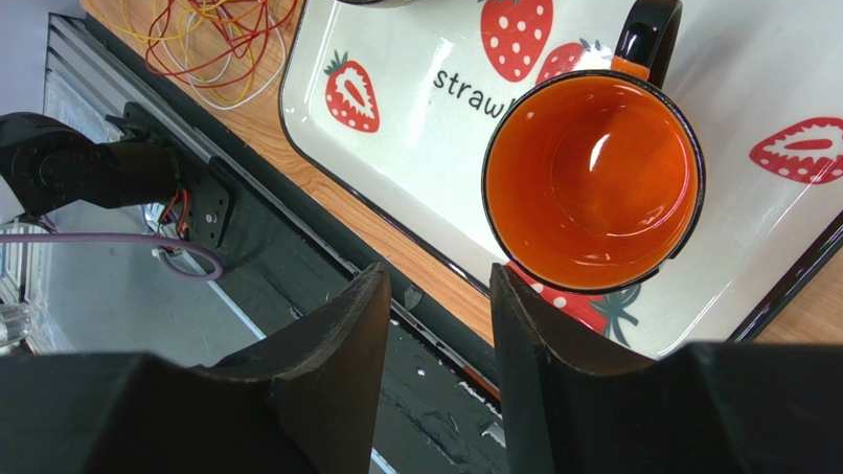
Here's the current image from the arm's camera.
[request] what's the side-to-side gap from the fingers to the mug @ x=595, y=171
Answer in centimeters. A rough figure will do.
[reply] right: 9 centimeters
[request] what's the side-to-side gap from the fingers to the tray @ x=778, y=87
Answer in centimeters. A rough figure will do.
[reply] right: 16 centimeters
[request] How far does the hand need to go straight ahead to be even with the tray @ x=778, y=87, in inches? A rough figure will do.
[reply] 4 inches
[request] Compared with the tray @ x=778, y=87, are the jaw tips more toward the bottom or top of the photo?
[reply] bottom
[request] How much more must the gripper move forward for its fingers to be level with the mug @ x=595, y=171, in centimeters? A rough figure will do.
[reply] 10 centimeters
